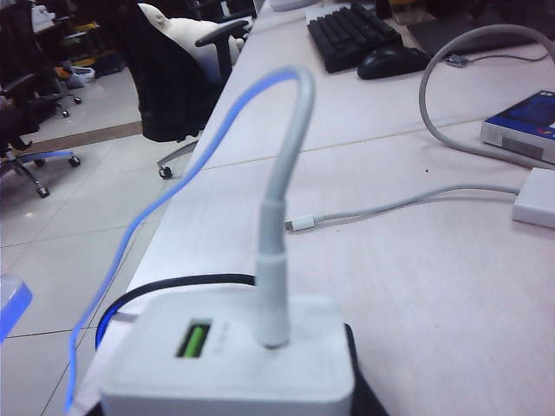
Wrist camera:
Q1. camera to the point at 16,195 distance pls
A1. About 2675 millimetres from the camera.

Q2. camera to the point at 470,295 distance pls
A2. About 260 millimetres from the camera.

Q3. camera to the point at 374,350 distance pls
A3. About 243 millimetres from the camera.

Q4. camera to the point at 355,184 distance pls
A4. About 399 millimetres from the camera.

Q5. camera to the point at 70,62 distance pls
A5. About 5261 millimetres from the camera.

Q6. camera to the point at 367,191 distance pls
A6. About 383 millimetres from the camera.

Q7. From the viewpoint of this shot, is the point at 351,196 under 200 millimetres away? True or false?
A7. False.

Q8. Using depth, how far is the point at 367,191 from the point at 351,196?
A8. approx 16 millimetres

